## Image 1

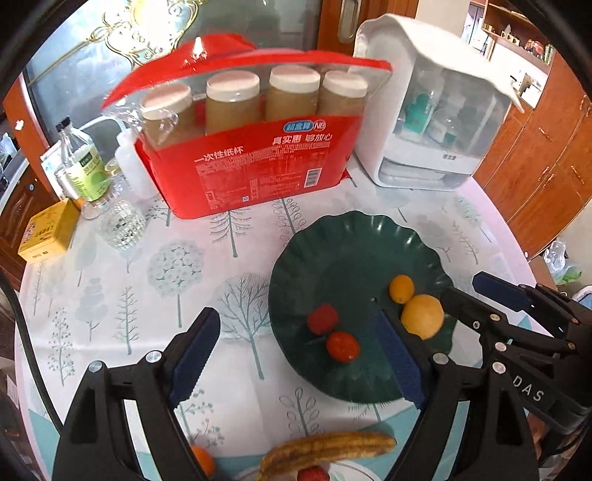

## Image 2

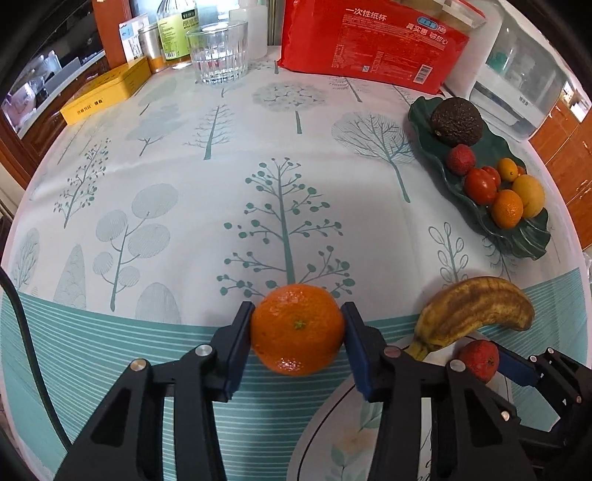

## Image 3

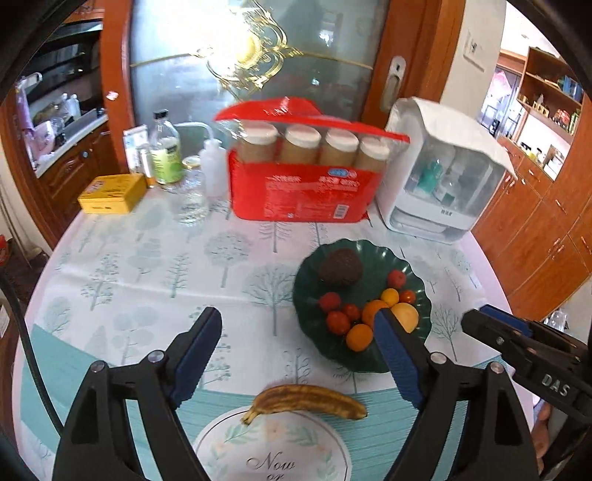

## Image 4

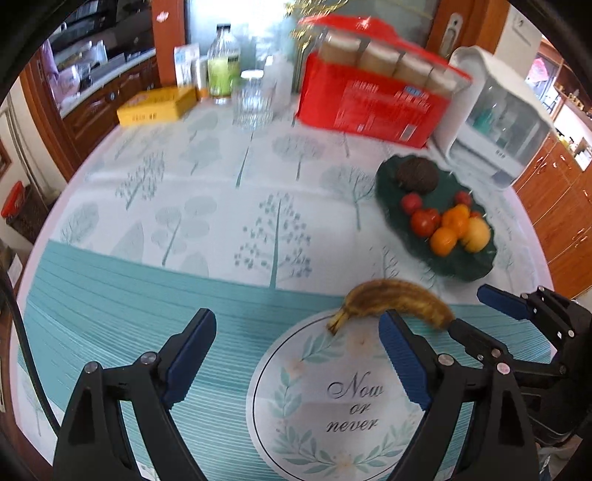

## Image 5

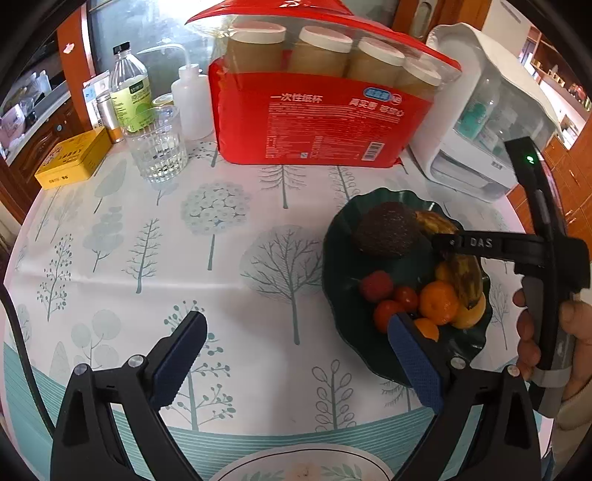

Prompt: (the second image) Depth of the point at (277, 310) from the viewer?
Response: About 0.097 m.

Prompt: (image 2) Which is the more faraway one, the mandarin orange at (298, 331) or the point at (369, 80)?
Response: The point at (369, 80), I'd say.

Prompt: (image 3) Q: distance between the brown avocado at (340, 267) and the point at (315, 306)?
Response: They're about 0.071 m apart.

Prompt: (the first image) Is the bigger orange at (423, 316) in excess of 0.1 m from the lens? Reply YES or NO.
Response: YES.

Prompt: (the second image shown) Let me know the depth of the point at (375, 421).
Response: Close to 0.104 m.

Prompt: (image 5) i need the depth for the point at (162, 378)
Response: 0.063 m.

